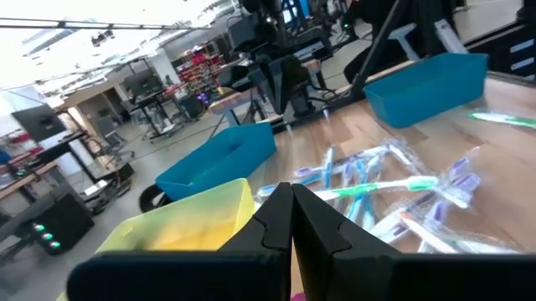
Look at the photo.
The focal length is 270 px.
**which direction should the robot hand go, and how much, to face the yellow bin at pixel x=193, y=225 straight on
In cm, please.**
left by 15.0 / down by 23.6

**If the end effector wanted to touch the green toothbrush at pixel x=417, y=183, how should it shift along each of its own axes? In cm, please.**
right by 17.2 / down by 9.4 / forward by 20.4

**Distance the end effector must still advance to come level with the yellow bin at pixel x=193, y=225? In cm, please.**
31.9

